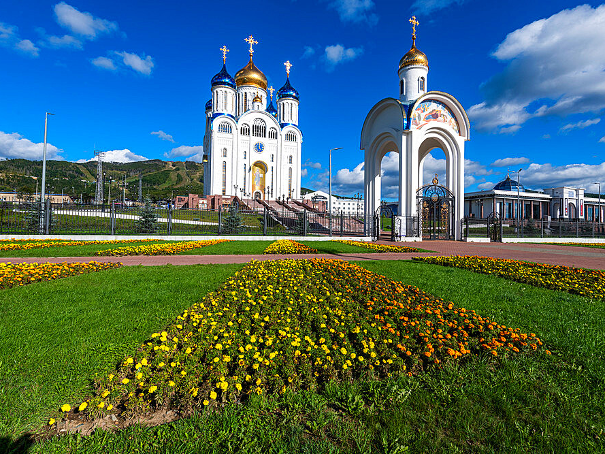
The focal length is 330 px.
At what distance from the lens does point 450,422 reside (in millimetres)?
2054

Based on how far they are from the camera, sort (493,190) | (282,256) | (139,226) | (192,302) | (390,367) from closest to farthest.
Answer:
(390,367)
(192,302)
(282,256)
(139,226)
(493,190)

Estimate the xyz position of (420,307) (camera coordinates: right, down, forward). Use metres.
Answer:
(1.46, 1.00, 4.05)

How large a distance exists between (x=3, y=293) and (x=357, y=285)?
191 inches

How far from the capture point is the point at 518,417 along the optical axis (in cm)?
207

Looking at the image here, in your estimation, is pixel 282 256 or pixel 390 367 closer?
pixel 390 367

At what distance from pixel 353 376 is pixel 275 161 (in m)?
54.3

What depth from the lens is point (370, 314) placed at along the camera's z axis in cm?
389

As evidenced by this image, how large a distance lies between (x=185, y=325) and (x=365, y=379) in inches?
74.3

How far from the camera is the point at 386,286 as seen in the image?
16.6ft

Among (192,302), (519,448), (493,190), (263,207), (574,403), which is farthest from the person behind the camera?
(493,190)

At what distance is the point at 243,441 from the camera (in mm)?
1932

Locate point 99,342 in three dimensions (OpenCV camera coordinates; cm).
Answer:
(-182, 103, 297)

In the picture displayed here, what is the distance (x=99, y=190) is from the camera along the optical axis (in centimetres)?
5247

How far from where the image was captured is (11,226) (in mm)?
16560

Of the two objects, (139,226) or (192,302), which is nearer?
(192,302)

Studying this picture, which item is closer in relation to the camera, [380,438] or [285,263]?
[380,438]

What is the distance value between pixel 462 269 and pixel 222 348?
6.41 metres

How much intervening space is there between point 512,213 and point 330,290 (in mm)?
59086

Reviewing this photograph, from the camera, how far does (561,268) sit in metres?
7.34

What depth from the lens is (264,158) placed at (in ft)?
180

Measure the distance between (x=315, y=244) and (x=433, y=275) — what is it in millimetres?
9204

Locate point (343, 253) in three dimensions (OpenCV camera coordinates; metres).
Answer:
(1.42, 0.92, 11.33)
